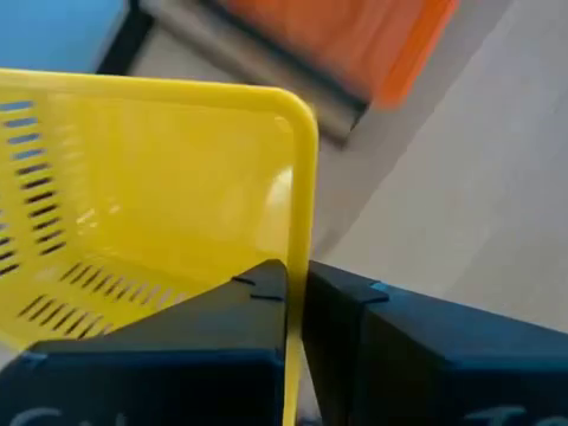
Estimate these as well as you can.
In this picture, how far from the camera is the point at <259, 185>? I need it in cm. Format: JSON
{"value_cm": 18.2}
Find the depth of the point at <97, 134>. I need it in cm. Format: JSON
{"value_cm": 19.1}
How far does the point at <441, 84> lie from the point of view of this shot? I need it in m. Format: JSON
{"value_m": 0.307}
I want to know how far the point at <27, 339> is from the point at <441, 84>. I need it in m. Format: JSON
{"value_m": 0.319}
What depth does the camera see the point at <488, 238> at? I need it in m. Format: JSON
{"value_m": 0.312}
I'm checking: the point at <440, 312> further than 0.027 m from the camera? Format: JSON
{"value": true}
